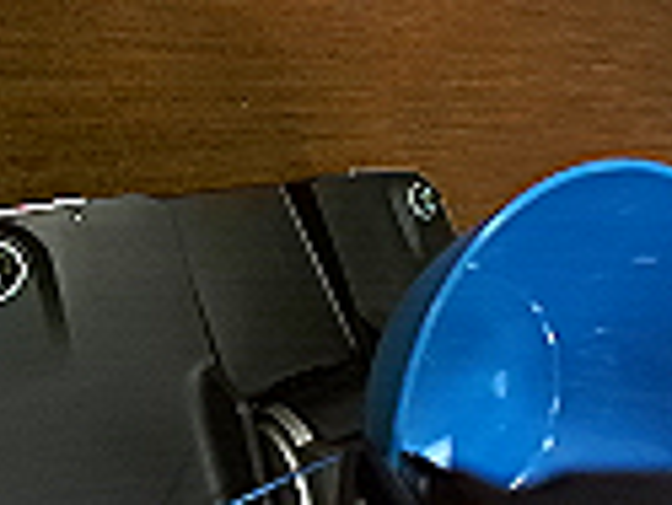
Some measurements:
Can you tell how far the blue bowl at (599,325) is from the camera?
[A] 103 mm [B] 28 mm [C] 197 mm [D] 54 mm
[C]
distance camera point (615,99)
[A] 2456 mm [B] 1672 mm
[B]
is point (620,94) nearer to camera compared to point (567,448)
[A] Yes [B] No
[B]
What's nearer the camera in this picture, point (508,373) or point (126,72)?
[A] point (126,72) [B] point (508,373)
[B]
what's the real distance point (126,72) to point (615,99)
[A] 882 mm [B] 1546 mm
[B]
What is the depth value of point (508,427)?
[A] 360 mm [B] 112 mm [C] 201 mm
[C]
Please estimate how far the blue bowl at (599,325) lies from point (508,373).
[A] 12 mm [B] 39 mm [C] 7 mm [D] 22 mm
[B]
